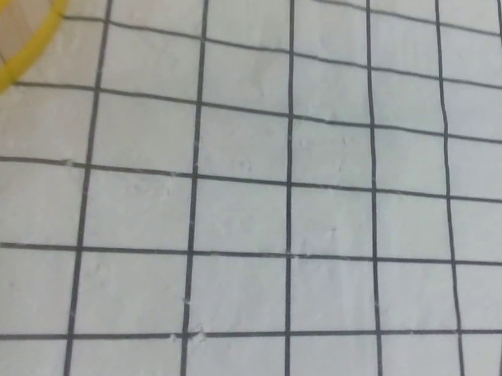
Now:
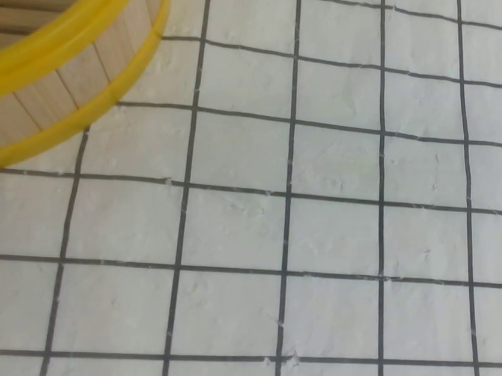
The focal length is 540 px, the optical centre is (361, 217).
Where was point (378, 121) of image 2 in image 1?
[286, 105]
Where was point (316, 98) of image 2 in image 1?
[224, 81]
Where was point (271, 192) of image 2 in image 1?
[176, 174]
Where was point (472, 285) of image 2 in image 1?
[376, 260]
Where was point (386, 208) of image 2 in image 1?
[294, 189]
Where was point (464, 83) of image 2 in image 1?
[371, 69]
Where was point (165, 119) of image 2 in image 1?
[65, 100]
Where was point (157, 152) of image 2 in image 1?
[58, 133]
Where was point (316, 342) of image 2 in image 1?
[223, 318]
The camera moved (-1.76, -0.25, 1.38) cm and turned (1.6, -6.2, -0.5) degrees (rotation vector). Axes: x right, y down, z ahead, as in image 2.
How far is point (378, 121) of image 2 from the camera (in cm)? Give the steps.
In image 1: (286, 105)
Lens distortion: small
Without the rotation = (286, 105) rotated by (-1.6, 6.2, 0.5) degrees = (346, 121)
Shift in x = 346 - 378 = -32 px
Pixels from centre = 346 - 361 = -15 px
Depth = (focal length · move right - pixels from centre · move ahead) / shift = (540 · (-1.76) - (-15) · 1.38) / (-32) = (-950.4 - (-20.7)) / (-32) = -929.7 / (-32) = 29.1 cm
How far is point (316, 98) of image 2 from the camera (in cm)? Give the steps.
In image 1: (224, 81)
Lens distortion: small
Without the rotation = (224, 81) rotated by (-1.6, 6.2, 0.5) degrees = (287, 99)
Shift in x = 287 - 316 = -29 px
Pixels from centre = 287 - 361 = -74 px
Depth = (focal length · move right - pixels from centre · move ahead) / shift = (540 · (-1.76) - (-74) · 1.38) / (-29) = (-950.4 - (-102.12)) / (-29) = -848.28 / (-29) = 29.3 cm
